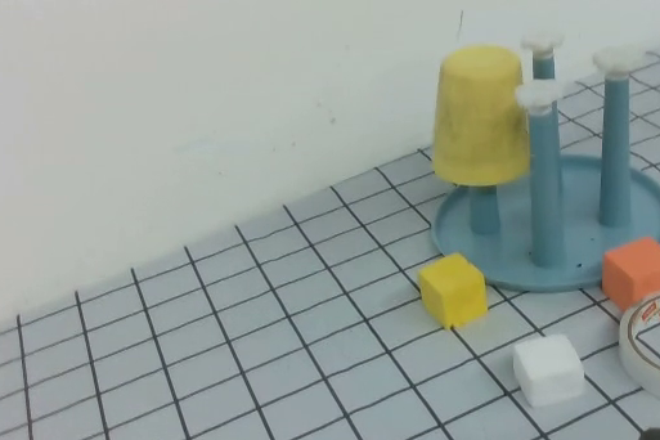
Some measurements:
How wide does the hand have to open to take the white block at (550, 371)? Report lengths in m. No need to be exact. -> 0.04
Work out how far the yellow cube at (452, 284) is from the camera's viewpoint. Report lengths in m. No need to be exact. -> 0.54
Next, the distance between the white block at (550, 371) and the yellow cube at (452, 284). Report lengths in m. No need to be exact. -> 0.10
